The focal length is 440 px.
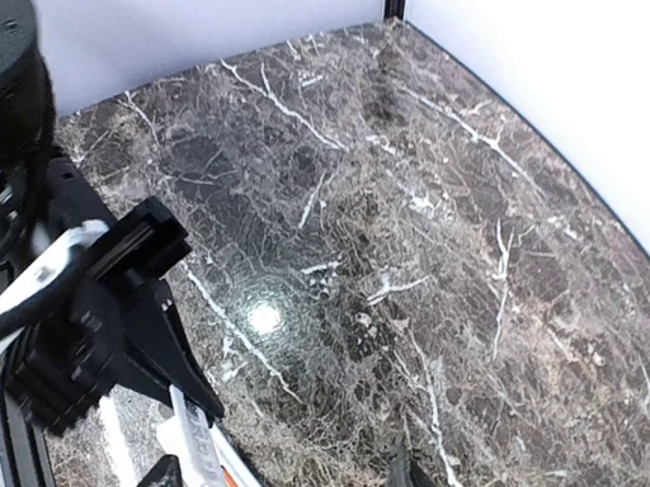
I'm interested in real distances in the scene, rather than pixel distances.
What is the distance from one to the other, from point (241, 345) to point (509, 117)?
0.49 m

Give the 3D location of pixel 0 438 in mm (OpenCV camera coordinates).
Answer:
(-313, 191, 311)

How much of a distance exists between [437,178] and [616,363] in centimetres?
30.0

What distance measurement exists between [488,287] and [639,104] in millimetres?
312

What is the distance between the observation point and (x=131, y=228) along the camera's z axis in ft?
0.55

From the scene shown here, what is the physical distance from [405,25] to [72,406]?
81.2cm

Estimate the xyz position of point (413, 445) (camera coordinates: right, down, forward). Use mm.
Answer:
(79, 172, 342)

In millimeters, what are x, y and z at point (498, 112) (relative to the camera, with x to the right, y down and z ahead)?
(261, -195, 598)

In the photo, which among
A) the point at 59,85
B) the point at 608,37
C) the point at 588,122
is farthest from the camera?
the point at 59,85

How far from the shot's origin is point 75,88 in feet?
1.95

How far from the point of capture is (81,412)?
0.10 metres

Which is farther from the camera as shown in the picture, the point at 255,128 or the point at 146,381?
the point at 255,128

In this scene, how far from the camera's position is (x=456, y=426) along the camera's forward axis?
1.155 ft

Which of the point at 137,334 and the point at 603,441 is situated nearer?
the point at 137,334

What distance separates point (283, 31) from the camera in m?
0.73

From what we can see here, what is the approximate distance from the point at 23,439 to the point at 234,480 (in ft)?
0.71

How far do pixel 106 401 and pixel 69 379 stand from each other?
0.31 meters

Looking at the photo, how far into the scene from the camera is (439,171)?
1.709 ft

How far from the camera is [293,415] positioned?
35.5cm

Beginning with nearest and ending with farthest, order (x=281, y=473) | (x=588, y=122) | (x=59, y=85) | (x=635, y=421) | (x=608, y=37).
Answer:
1. (x=281, y=473)
2. (x=635, y=421)
3. (x=608, y=37)
4. (x=588, y=122)
5. (x=59, y=85)

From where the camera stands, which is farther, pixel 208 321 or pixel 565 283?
pixel 565 283

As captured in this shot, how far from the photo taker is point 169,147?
0.53 m

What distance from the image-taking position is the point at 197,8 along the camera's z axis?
2.011 ft
